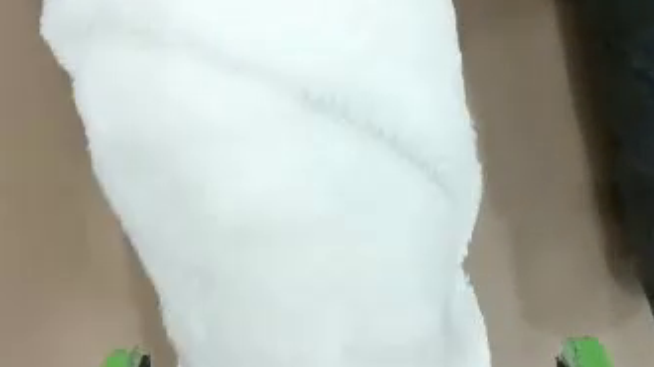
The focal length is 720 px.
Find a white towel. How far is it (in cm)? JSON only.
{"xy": [250, 16], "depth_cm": 11.7}
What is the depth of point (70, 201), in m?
0.181
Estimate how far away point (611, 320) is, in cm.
28.4
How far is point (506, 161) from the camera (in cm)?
24.1
